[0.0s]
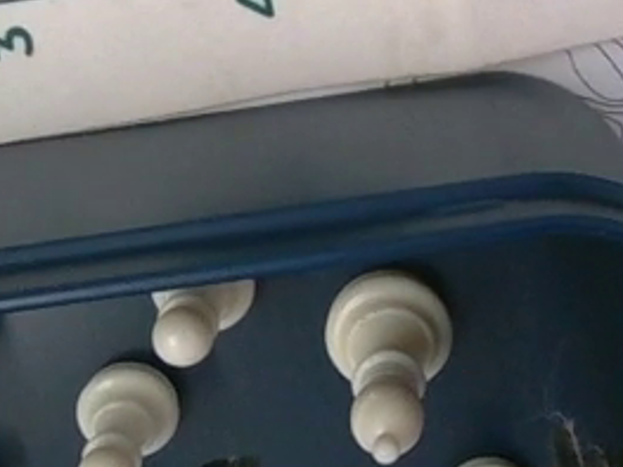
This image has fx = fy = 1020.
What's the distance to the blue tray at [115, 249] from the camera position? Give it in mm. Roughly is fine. 108mm
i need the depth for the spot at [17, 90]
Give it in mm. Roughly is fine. 155mm
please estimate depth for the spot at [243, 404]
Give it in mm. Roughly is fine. 171mm
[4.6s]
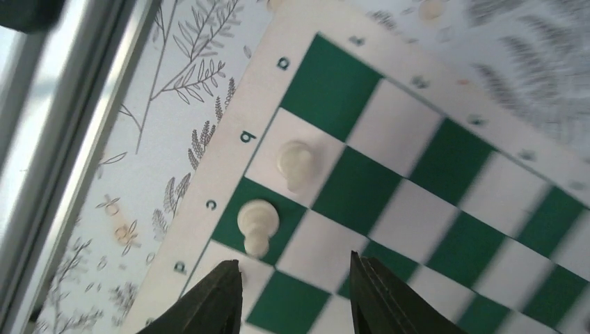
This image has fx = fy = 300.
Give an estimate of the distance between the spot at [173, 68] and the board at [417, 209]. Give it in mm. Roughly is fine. 139mm
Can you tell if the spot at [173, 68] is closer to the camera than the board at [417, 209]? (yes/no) yes
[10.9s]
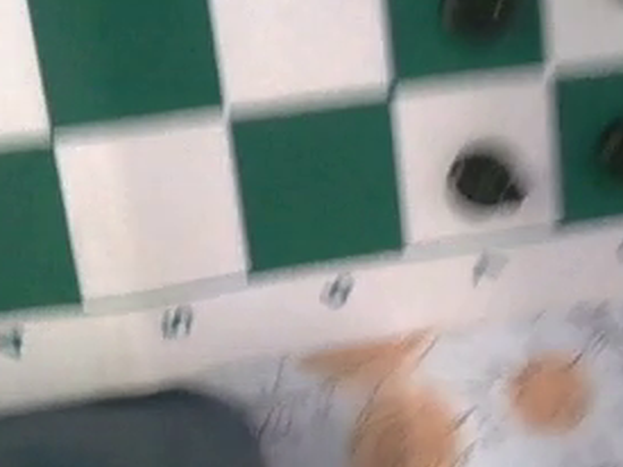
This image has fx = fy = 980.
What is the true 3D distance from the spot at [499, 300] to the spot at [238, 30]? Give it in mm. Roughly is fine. 87mm
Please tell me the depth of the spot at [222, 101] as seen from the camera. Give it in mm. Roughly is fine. 211mm
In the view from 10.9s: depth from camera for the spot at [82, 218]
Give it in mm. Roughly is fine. 209mm
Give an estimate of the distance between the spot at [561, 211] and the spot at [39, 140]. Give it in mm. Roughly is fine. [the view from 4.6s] 270mm
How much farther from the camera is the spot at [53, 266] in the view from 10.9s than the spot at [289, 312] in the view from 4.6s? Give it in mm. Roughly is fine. 46mm
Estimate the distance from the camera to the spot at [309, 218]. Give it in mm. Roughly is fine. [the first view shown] 105mm
